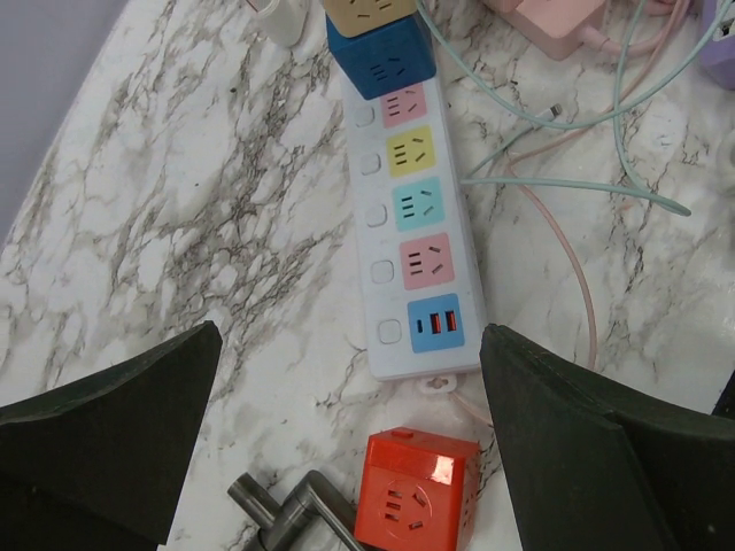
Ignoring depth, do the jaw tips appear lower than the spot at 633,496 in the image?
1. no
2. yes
1.
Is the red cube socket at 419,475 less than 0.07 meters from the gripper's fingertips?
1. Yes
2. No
2.
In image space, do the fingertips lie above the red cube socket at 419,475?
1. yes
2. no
1.
